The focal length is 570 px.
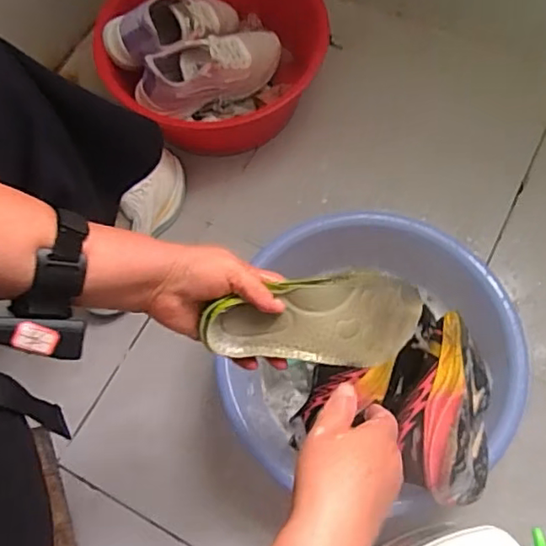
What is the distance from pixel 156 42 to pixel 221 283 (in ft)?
1.667

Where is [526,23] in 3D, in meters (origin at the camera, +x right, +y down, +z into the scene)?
(0.424, -0.418, 0.959)

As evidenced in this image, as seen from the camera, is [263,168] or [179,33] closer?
[179,33]

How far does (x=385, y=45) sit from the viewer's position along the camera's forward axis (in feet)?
3.443

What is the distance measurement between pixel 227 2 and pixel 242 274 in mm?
661

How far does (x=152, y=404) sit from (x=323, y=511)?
50.9 cm

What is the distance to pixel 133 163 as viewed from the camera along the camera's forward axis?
66.4 cm

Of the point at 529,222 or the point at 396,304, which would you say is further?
the point at 529,222

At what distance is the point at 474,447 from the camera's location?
591mm

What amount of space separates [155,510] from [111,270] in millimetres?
427

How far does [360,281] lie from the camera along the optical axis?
1.646ft

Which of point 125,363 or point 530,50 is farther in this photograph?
point 530,50

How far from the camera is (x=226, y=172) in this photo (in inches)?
36.13

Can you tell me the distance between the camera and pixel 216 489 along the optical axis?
731mm

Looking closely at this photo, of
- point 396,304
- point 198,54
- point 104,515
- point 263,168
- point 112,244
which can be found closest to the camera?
point 112,244

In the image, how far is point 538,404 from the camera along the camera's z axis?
2.480ft

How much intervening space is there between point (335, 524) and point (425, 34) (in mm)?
942

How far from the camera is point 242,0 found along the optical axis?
36.94 inches

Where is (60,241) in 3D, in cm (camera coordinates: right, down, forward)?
(-14.9, -2.2, 40.2)

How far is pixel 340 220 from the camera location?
2.468ft

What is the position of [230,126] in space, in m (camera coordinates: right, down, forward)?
(-0.060, -0.205, 0.803)

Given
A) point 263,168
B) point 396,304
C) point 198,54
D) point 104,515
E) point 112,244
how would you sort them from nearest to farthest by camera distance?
point 112,244, point 396,304, point 104,515, point 198,54, point 263,168

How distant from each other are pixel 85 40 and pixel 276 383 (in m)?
0.696
